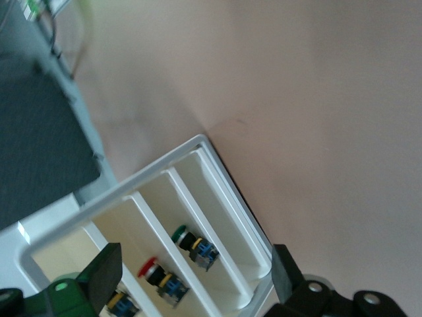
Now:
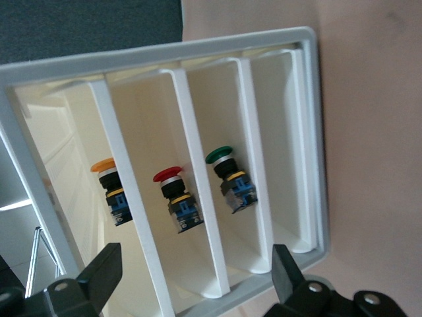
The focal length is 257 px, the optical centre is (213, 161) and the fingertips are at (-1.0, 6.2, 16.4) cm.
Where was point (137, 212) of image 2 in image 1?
[144, 301]
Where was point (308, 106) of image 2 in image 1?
[221, 177]
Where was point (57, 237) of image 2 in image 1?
out of view
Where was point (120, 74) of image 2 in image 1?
[99, 212]
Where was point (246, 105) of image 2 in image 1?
[183, 194]
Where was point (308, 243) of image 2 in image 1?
[266, 266]
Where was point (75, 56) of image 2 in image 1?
[70, 216]
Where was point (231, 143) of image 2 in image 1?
[183, 222]
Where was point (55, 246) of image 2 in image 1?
out of view
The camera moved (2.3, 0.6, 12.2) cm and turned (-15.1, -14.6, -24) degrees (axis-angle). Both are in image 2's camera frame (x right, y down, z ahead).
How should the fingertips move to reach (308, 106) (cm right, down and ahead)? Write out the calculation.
In image 1: (221, 177)
Lens distortion: small
Without the rotation = (221, 177) rotated by (15.1, 14.6, 24) degrees = (294, 126)
Parallax in y = 126 - 106 = 20 px
Pixels from centre = 126 - 161 = -35 px
Depth = (focal length * move down - pixels from centre * move ahead) / parallax = (257 * 0.6 - (-35) * 12.2) / 20 = (154.2 - (-427)) / 20 = 581.2 / 20 = 29.1 cm
Right of the camera = (x - centre x) * depth / focal length = (308 - 213) * 29.1 / 257 = 10.8 cm
Down from the camera = (y - centre y) * depth / focal length = (106 - 161) * 29.1 / 257 = -6.2 cm
From the fingertips = (right, down, depth) - fingertips = (10.8, -6.2, 29.1) - (-1.0, 6.2, 16.4) = (11.8, -12.4, 12.7) cm
Between the fingers? no
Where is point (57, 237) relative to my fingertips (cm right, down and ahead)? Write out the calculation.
In image 1: out of view, so can't triangulate
Estimated depth ~ 20.1 cm
Right of the camera ~ -12.4 cm
Down from the camera ~ 6.0 cm
From the fingertips = (right, down, depth) - fingertips = (-12.4, 6.0, 20.1) - (-1.0, 6.2, 16.4) = (-11.4, -0.2, 3.7) cm
Between the fingers? no
